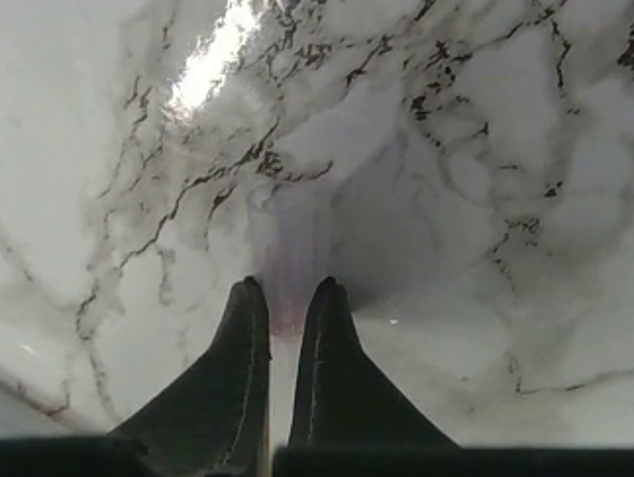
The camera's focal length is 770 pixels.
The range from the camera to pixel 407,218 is 13.8 centimeters.
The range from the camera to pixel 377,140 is 13.0 centimeters.
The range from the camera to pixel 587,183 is 12.4 centimeters.
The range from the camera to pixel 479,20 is 11.4 centimeters.
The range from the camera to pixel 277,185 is 14.1 centimeters.
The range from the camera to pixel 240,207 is 14.7 centimeters.
